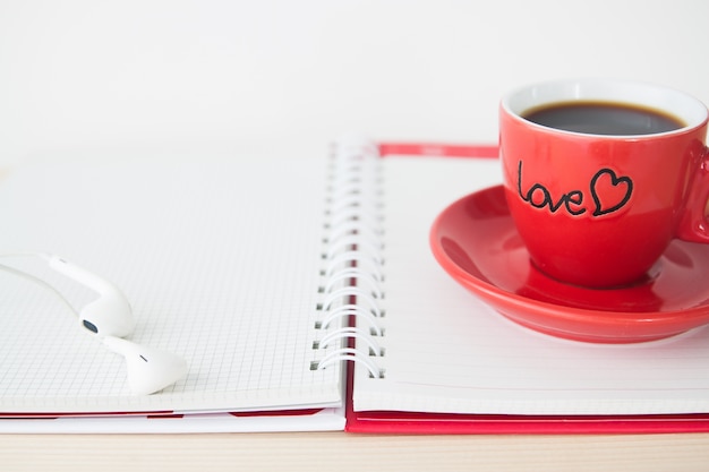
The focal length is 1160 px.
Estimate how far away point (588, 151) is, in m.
0.361
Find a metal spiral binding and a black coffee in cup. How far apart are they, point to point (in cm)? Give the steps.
Metal spiral binding: pixel (351, 262), depth ≈ 42.4 cm
Black coffee in cup: pixel (603, 118), depth ≈ 39.8 cm
Difference in the image plane ≈ 10.0 cm
Depth difference = 42.4 - 39.8 = 2.6 cm
Straight-line distance = √(difference in the image plane² + depth difference²) = √(10.0² + 2.6²) = 10.3 cm
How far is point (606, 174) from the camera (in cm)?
36.2
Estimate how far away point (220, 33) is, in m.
0.550
